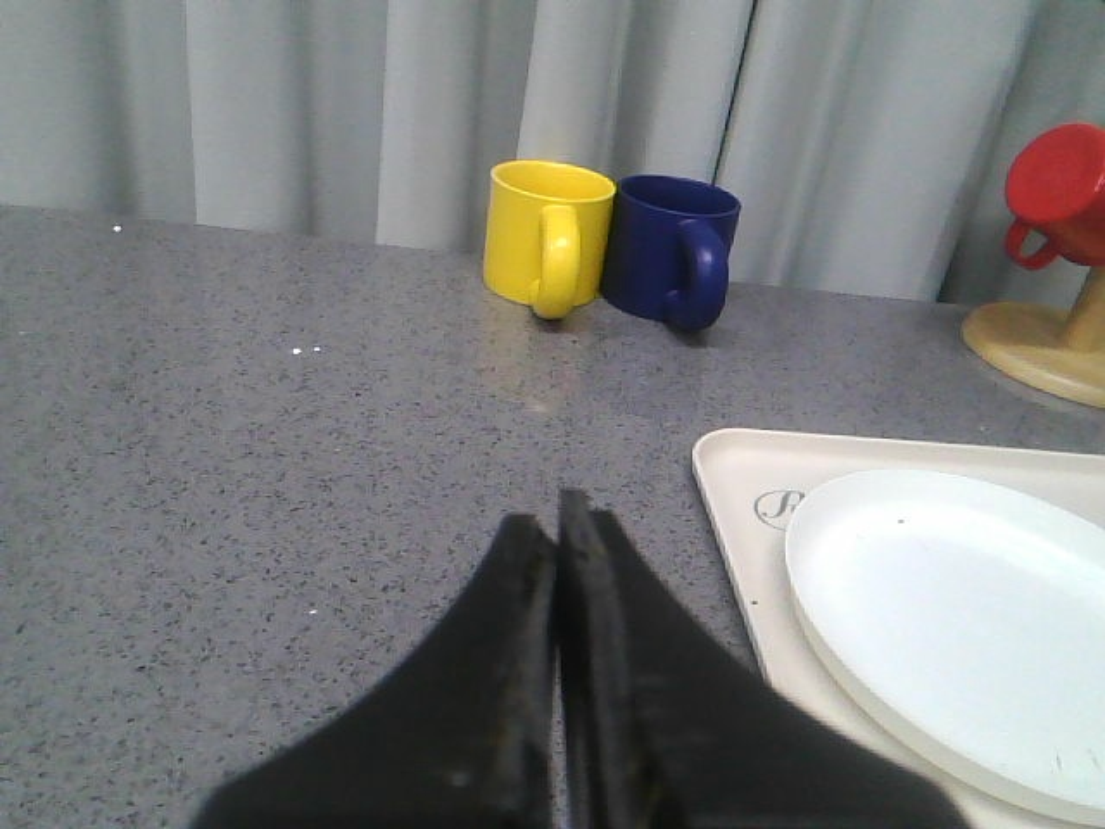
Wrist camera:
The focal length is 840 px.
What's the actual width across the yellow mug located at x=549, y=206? 0.084 m.
